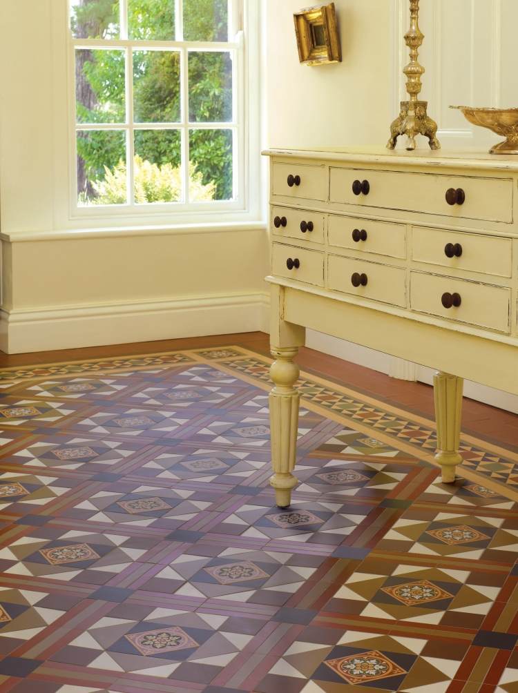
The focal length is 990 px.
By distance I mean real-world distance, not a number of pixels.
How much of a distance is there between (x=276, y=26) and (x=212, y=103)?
0.66 meters

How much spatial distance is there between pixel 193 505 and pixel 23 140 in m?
3.21

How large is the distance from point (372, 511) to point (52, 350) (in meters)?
3.03

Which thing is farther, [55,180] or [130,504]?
[55,180]

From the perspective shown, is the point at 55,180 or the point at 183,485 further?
the point at 55,180

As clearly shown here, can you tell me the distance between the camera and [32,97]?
575cm

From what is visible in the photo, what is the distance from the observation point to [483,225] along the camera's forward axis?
7.59 ft

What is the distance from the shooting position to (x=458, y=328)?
2422 millimetres

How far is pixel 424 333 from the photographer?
2.60m

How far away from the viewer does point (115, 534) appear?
3076 mm

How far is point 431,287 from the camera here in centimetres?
251

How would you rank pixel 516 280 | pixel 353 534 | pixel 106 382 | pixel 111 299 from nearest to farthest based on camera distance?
pixel 516 280 < pixel 353 534 < pixel 106 382 < pixel 111 299

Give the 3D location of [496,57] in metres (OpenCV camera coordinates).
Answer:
(1.04, -1.27, 4.32)

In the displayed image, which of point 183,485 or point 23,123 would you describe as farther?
point 23,123

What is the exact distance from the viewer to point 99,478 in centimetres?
360

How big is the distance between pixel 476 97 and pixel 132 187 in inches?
98.4

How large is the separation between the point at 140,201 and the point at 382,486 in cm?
333

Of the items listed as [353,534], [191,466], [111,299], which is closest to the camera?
[353,534]

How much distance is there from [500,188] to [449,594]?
3.62 ft

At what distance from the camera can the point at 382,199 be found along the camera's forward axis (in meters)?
2.68

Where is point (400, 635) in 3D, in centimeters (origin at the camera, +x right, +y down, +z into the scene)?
(35, 71, 242)

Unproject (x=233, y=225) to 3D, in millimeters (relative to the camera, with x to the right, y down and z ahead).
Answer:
(-161, -774, 6297)

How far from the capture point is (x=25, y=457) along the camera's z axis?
12.6 ft
